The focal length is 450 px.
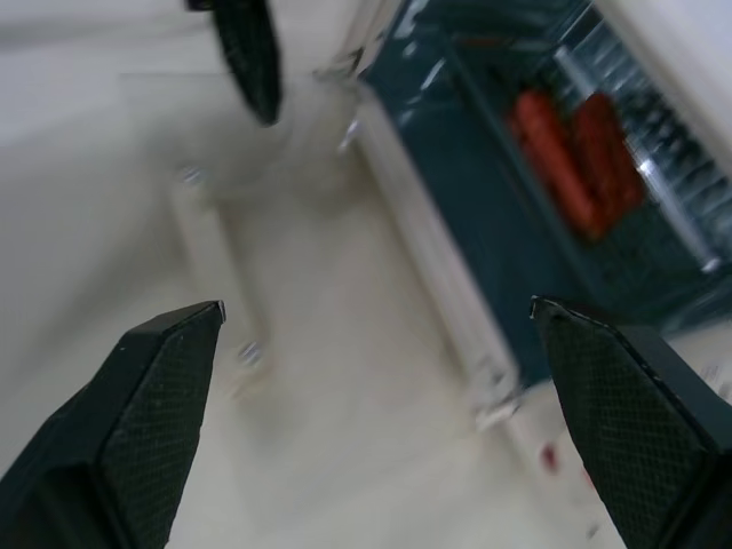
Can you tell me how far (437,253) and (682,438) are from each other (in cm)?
21.1

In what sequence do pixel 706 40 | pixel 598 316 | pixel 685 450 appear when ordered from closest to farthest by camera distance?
pixel 685 450 < pixel 598 316 < pixel 706 40

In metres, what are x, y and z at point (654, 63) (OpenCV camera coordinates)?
(0.108, -0.078, 0.164)

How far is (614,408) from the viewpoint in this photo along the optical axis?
0.239 feet

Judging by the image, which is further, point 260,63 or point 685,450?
point 260,63

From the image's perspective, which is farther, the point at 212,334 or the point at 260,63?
the point at 260,63

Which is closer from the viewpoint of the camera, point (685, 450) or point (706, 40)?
point (685, 450)

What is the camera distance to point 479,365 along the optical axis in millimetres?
251

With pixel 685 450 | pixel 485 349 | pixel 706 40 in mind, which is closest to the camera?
pixel 685 450

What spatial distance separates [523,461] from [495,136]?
196 mm

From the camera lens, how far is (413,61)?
304 millimetres

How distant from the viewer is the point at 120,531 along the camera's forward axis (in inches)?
2.38

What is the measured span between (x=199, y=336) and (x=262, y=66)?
0.17 meters

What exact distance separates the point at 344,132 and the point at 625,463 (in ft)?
1.04

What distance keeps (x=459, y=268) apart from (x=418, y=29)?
0.15 meters

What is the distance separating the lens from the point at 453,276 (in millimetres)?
259

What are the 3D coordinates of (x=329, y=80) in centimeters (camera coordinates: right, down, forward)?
(-2.0, -12.8, 29.7)

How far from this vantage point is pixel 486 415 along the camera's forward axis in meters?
0.25

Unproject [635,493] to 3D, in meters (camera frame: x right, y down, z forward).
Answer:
(0.042, 0.034, 0.068)

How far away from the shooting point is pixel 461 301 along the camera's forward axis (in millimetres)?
257

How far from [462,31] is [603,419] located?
289 millimetres

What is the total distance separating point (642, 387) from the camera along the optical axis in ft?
0.22

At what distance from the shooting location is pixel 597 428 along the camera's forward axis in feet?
0.25
